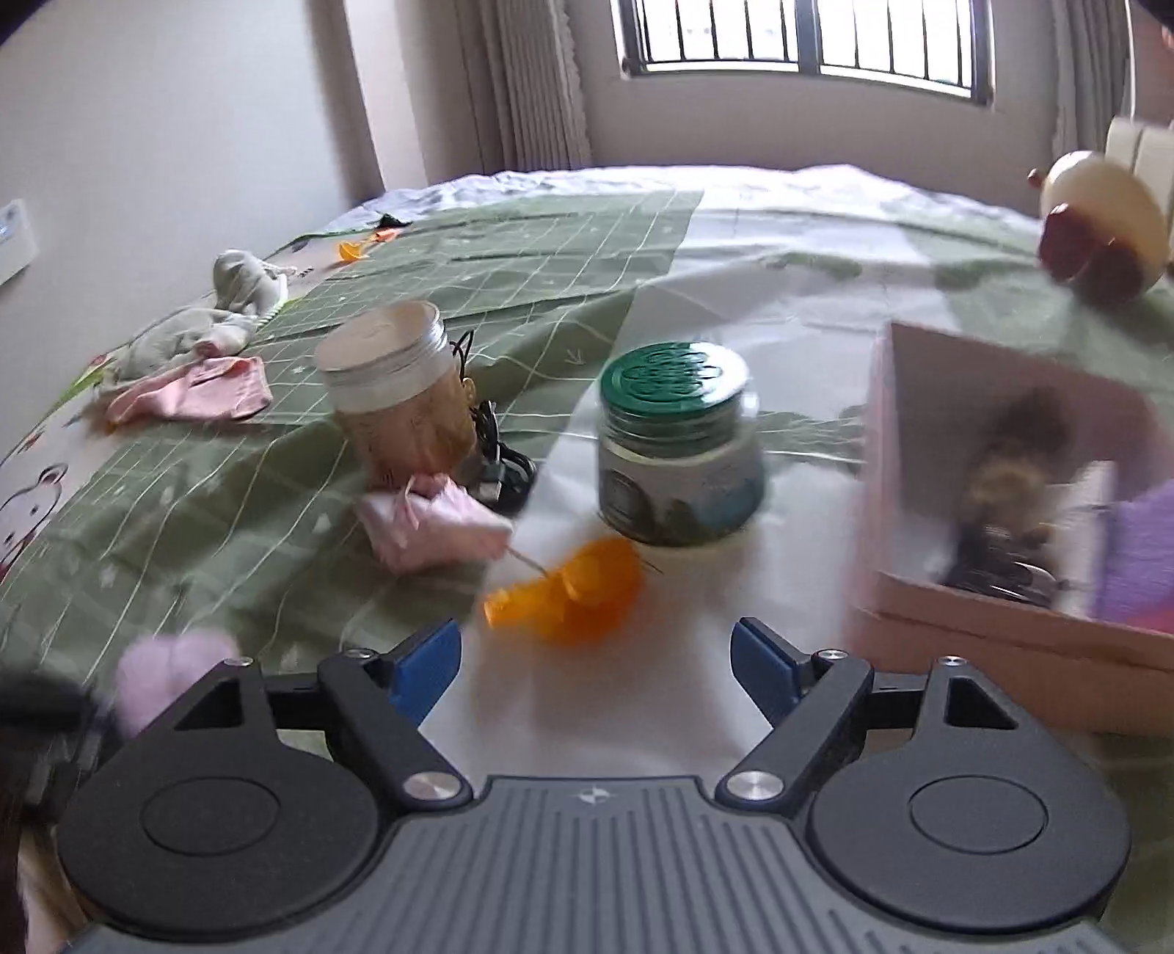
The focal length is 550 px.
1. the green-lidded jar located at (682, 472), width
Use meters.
0.071 meters
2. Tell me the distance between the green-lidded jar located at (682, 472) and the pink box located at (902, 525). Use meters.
0.124 meters
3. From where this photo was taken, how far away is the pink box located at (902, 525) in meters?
0.246 meters
